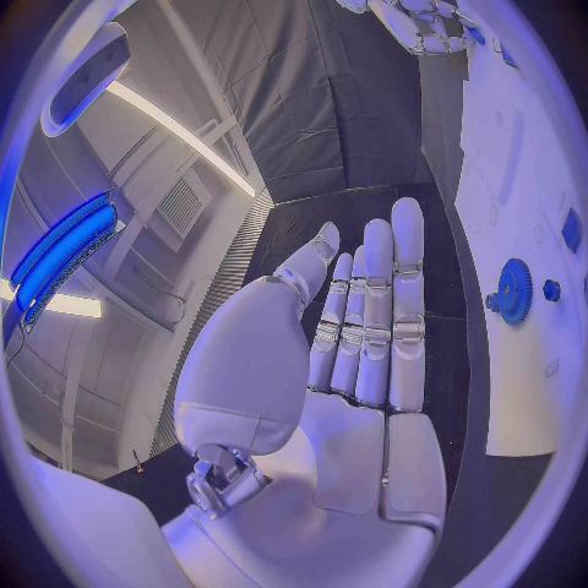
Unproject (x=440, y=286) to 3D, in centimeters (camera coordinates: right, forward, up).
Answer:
(71.6, 64.6, 3.7)

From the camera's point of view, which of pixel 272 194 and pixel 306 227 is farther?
pixel 272 194

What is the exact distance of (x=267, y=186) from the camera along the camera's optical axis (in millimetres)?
1380

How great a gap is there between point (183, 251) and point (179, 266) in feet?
0.460

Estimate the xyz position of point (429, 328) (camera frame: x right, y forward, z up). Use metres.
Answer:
(0.599, 0.604, -0.122)

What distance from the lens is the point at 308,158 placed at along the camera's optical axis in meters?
1.117

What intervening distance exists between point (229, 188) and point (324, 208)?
1.464 metres

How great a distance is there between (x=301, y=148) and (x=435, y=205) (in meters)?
1.013

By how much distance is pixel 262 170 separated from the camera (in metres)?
1.279

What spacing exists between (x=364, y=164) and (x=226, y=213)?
1.545 meters

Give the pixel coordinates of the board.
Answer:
(515, 381)

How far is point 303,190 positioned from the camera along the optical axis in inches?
52.04

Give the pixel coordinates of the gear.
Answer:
(515, 293)

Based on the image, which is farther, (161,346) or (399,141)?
(161,346)

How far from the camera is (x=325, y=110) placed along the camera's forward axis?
32.86 inches

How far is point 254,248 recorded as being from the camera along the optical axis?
128.3 cm

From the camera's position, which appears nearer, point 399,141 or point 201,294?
point 399,141

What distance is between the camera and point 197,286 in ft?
4.548

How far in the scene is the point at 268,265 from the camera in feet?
3.659
